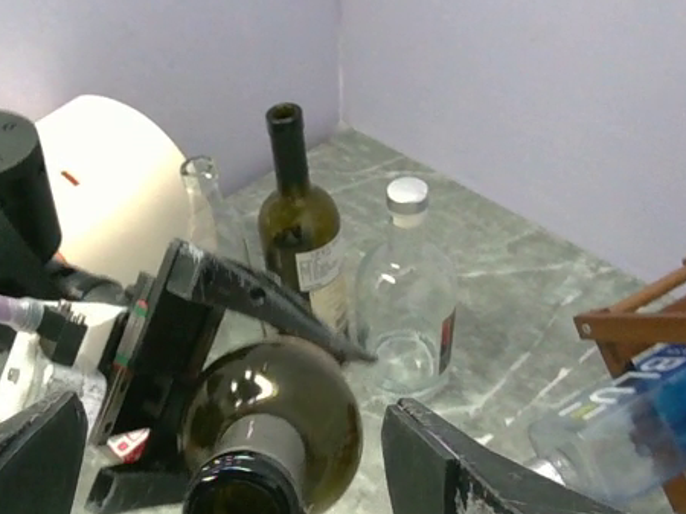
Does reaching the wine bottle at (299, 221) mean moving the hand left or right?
right
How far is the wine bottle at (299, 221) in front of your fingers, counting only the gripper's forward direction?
35.5 centimeters
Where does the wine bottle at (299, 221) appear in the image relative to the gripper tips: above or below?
above
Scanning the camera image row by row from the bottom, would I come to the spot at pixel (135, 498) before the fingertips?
yes
